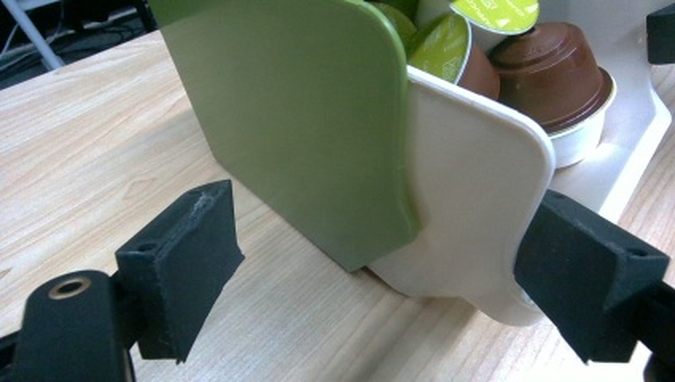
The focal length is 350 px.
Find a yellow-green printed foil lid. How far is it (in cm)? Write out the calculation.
Position in the image: (507, 16)
Opposite edges: (465, 16), (537, 16)
Size in pixels = 537 − 465 = 72 px
Actual size ≈ 2.7 cm
Depth = focal length × actual size / size in pixels = 350 × 2.7 / 72 = 13.1 cm
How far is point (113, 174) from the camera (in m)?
0.221
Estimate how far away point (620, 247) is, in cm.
6.3
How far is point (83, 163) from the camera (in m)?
0.229
